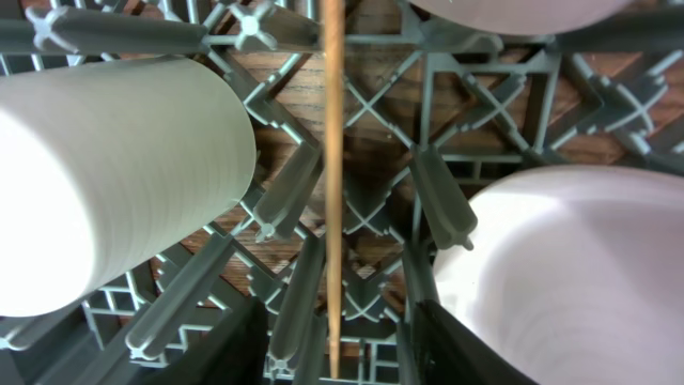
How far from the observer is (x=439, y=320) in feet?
0.258

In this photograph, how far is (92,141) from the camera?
0.084m

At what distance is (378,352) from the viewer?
8.55 inches

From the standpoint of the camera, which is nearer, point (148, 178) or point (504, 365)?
point (504, 365)

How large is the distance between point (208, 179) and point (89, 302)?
173 mm

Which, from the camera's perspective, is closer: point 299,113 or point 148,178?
point 148,178

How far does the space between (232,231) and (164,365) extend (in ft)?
0.408

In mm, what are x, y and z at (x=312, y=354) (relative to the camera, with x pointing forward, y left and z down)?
(184, 14, 87)

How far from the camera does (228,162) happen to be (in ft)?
0.428

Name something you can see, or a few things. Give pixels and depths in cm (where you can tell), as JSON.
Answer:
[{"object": "small white cup", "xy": [107, 183], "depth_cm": 8.4}, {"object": "pink plate", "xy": [578, 279]}]

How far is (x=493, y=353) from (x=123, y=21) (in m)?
0.131

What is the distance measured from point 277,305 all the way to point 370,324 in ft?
0.201

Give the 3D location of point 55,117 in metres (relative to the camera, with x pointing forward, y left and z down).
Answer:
(0.081, 0.067, -0.017)

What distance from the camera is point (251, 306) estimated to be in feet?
0.284

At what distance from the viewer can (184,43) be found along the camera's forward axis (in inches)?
5.48

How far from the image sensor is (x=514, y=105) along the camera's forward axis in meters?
0.161

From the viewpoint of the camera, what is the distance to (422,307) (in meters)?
0.088

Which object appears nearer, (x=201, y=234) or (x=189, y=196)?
(x=189, y=196)
